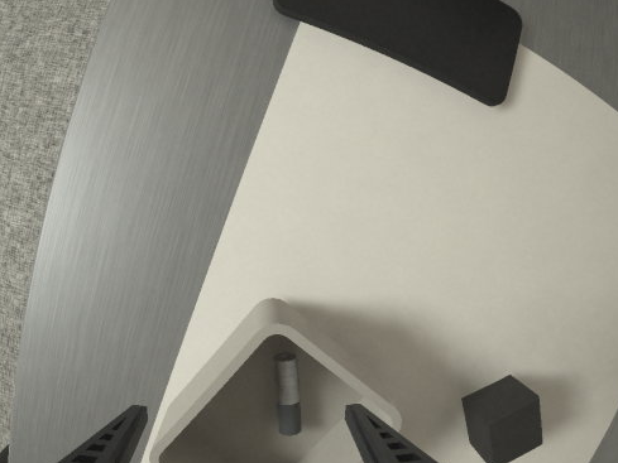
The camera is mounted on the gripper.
Query: Let me check the distance from the battery @ (287, 394) to the cube @ (503, 420). Answer in centimetres.
Result: 13.6 centimeters
Query: If I'm looking through this camera, how far away is the point at (594, 400)? Answer in centimetres.
Result: 29.8 centimeters
Query: Is the point at (597, 345) nearer the camera than the phone @ (407, 17), or is it the reverse?
Result: the phone @ (407, 17)
Query: what is distance of the cube @ (503, 420) to the camera
Answer in centimetres.
Result: 24.1 centimeters
